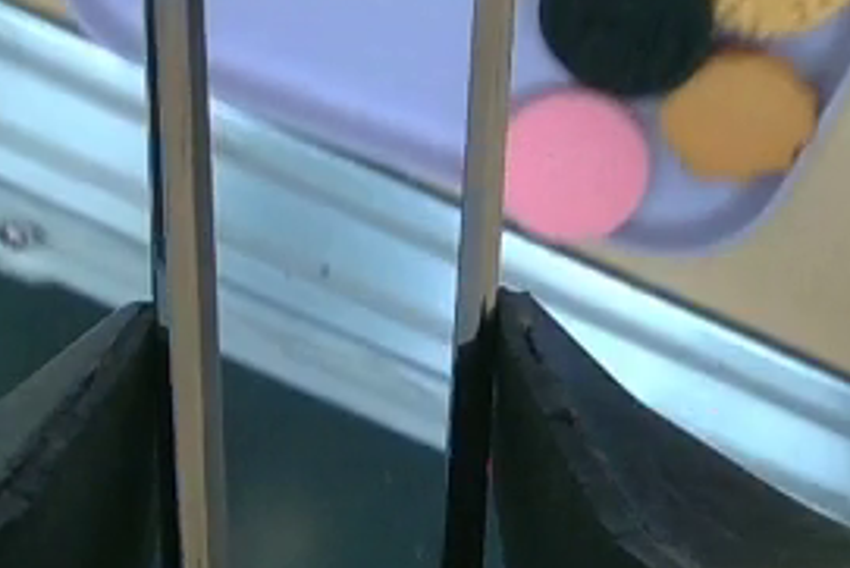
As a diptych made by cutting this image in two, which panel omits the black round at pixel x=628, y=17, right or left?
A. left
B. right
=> A.
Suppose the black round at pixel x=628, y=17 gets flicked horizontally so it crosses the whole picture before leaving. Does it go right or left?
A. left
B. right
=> A.
